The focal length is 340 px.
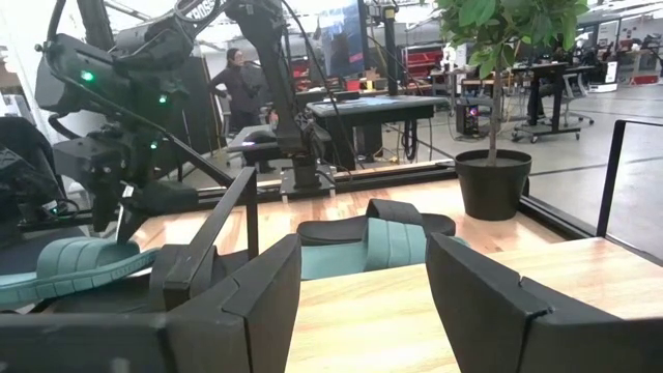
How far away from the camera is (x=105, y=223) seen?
428 millimetres

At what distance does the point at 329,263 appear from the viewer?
0.434m

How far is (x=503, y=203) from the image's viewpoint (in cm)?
54.2

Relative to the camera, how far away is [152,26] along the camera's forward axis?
392 mm

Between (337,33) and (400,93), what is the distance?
1.898 ft

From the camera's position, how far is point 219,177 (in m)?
0.744

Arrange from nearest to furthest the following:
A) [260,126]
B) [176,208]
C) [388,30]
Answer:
[176,208], [260,126], [388,30]

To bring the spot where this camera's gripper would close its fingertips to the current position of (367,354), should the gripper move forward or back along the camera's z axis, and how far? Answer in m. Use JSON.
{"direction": "forward", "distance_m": 0.152}

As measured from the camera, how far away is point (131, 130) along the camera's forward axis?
392 millimetres

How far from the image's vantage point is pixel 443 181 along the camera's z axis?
2.515 ft

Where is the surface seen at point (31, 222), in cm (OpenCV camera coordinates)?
(-65.2, 7.2, 72.2)

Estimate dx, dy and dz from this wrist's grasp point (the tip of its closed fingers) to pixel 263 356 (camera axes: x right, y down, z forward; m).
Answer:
(-0.025, 0.016, -0.041)

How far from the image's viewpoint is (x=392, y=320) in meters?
0.294

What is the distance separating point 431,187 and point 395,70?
95.0 cm

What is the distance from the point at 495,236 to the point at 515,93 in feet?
16.586

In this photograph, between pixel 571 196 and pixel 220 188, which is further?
pixel 571 196

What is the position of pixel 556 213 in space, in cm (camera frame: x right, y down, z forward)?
(34.3, 3.8, 51.0)

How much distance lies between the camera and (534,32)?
44.9 cm

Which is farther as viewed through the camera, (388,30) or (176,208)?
(388,30)

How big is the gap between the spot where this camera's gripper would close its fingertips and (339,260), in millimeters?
339

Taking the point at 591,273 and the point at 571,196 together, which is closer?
the point at 591,273

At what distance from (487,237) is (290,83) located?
1.492ft

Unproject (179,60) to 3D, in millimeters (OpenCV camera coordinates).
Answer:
(-189, -159, 414)

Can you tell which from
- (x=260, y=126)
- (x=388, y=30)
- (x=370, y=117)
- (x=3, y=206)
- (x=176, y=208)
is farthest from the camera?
(x=388, y=30)

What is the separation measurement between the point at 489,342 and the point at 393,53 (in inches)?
61.78

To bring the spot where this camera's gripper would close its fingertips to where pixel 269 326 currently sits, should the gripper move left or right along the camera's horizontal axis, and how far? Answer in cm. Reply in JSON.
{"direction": "left", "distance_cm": 2.4}

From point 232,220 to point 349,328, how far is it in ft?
1.475
